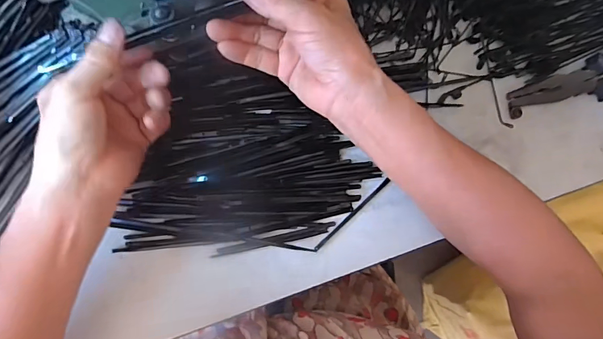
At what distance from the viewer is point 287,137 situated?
1.120ft

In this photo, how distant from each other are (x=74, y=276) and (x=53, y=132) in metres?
0.09

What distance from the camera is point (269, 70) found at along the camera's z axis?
310 millimetres

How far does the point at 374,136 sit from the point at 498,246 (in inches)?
4.56

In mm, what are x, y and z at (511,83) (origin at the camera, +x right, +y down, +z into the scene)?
(188, -76, 363)

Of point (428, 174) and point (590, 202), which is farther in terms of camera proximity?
point (590, 202)

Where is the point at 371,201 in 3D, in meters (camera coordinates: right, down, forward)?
(0.060, 0.028, 0.343)

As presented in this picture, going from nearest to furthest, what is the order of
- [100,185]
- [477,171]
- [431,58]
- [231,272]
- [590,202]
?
[100,185] → [477,171] → [231,272] → [431,58] → [590,202]

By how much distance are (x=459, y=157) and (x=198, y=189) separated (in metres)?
0.20

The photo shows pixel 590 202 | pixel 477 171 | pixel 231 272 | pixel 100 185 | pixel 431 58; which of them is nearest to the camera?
pixel 100 185

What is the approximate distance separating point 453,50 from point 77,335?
1.304 feet

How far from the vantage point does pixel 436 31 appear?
36.2 cm

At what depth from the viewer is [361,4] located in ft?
1.12

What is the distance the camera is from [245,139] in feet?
1.10

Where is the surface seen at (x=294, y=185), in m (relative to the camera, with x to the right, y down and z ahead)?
(-0.005, 0.014, 0.339)

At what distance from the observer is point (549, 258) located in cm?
27.3

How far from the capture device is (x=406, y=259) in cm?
104.3

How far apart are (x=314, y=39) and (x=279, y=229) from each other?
0.15m

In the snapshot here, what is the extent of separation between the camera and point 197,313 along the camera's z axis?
0.33 m

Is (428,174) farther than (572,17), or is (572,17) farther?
(572,17)

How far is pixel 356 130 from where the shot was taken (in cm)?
28.6

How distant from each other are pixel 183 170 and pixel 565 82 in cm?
33.7

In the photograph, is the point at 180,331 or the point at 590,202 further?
the point at 590,202
